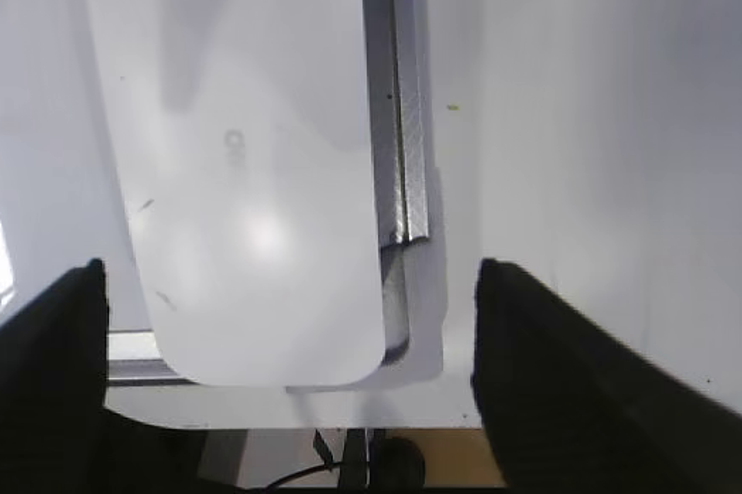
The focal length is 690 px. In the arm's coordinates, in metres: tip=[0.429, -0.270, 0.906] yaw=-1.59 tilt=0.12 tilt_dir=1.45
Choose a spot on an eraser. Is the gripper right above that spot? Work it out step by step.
Eraser: pixel (234, 121)
Going straight down, the gripper lands at: (305, 200)
Offset right in the picture ≈ -0.016 m
Offset up in the picture ≈ 0.018 m
Picture right, in the arm's axes = (cos(yaw), sin(yaw)) = (cos(-1.59), sin(-1.59)) = (-0.019, -1.000)
Picture up, in the arm's axes = (-sin(yaw), cos(yaw)) = (1.000, -0.019)
Move = offset right × picture right + offset up × picture up = -0.016 × (-0.019, -1.000) + 0.018 × (1.000, -0.019) = (0.018, 0.016) m
Target = tip + move = (0.429, -0.270) + (0.018, 0.016) = (0.447, -0.254) m
Length of the move = √(0.018² + 0.016²) = 0.024 m
Lined up (within 0.02 m)? 0.024 ≥ 0.02, so no
